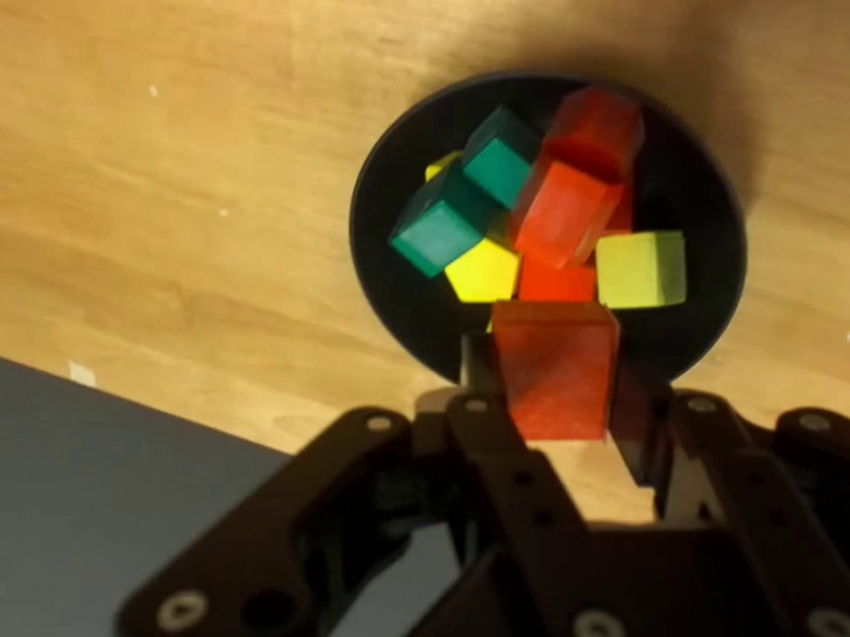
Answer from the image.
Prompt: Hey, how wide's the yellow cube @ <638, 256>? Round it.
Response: 4 cm

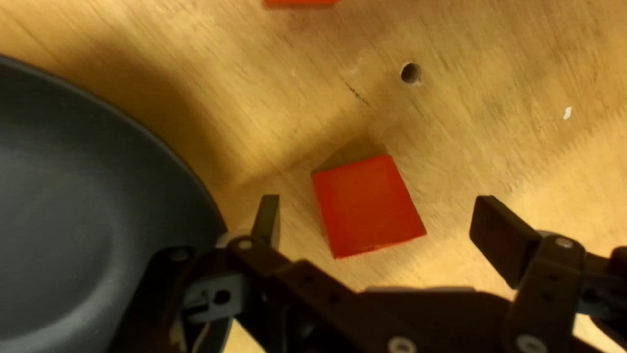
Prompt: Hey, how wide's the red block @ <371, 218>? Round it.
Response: 4 cm

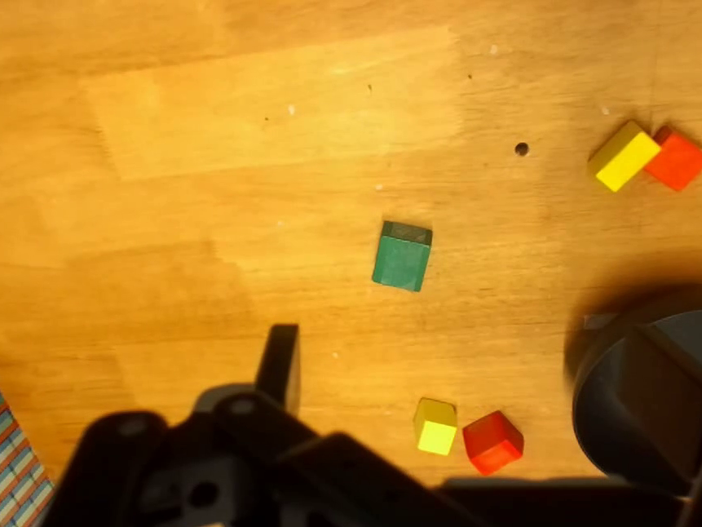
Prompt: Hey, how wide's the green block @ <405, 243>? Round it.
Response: 4 cm

